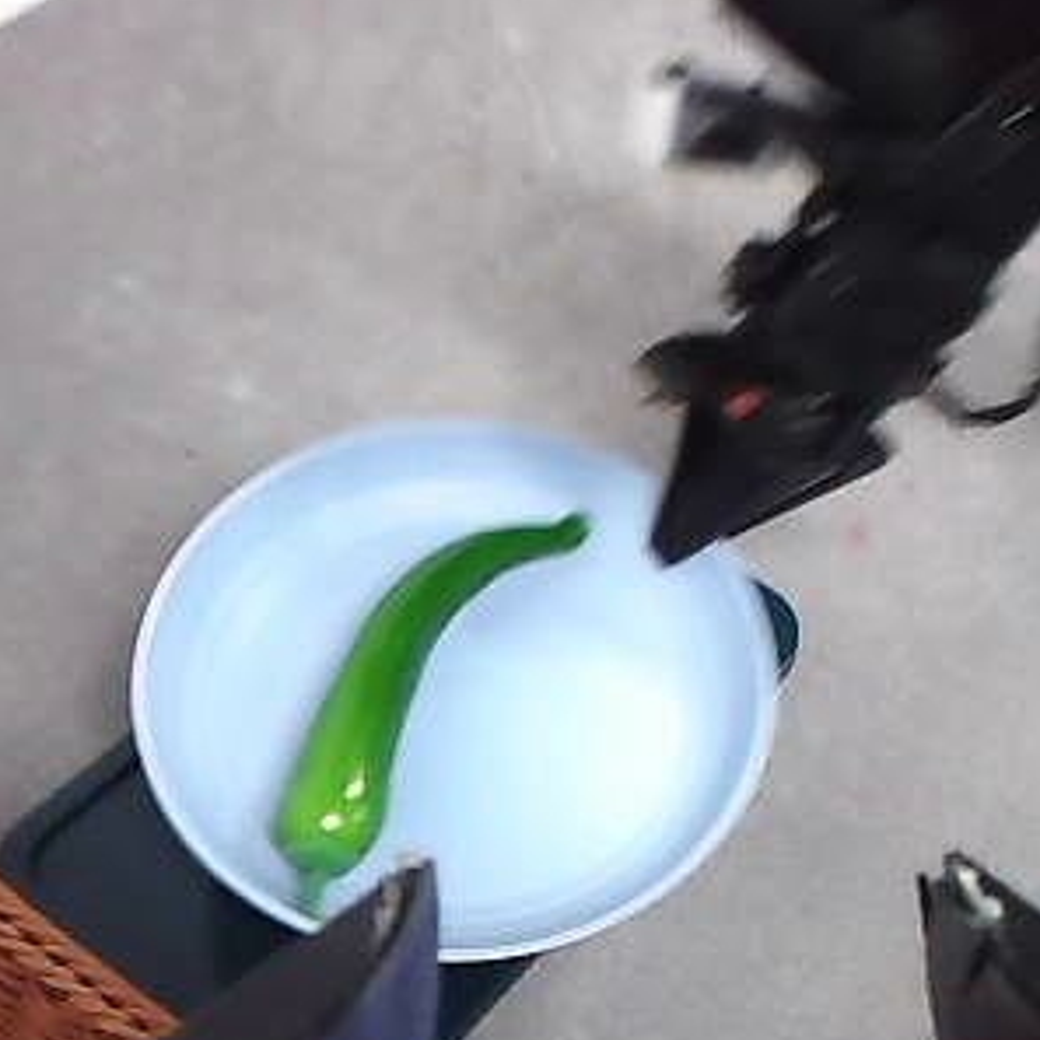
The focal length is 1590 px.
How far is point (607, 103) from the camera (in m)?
0.82
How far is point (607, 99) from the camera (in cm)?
82.2
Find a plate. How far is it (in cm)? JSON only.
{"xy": [586, 730], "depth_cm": 55.5}
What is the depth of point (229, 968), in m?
0.51
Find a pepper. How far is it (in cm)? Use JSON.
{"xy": [337, 782], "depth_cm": 49.9}
